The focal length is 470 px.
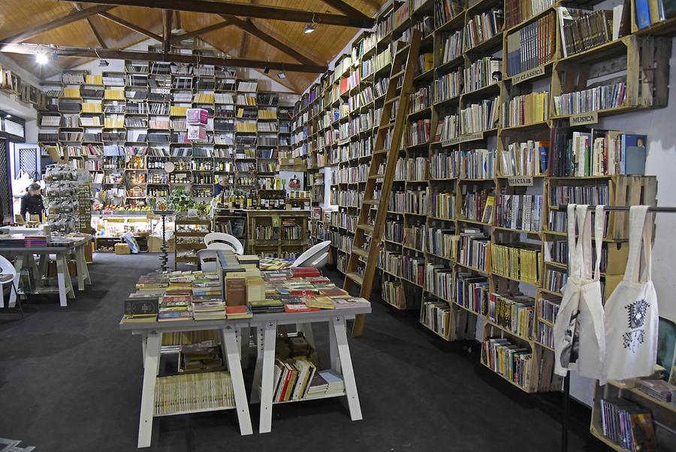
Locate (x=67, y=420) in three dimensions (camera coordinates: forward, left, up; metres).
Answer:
(3.10, 1.80, -1.29)

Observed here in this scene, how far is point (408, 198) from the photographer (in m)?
5.68

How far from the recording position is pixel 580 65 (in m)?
3.30

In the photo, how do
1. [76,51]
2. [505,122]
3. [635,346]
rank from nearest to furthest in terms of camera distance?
[635,346] < [505,122] < [76,51]

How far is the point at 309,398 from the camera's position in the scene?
3145 mm

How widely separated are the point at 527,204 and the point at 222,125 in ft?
36.5

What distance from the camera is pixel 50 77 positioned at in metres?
12.6

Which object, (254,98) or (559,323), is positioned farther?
(254,98)

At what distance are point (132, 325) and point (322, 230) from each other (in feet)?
23.2

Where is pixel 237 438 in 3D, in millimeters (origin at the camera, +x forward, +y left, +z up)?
(2895, 623, -1316)

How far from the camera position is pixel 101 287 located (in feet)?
23.9

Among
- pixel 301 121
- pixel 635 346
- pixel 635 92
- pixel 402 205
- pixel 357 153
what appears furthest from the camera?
pixel 301 121

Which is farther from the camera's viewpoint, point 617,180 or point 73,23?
point 73,23

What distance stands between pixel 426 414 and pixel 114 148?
12.1 metres

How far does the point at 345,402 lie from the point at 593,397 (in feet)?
5.36

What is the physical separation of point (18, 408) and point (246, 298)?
1.84 metres

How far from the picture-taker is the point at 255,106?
13.5 metres

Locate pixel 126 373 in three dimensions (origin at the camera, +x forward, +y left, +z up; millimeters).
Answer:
(3910, 1775, -1236)

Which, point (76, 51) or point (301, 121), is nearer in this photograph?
point (76, 51)

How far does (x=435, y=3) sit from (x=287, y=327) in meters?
3.80

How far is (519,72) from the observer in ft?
12.2

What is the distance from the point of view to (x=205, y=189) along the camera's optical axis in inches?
518

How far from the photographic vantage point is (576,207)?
2.29 meters
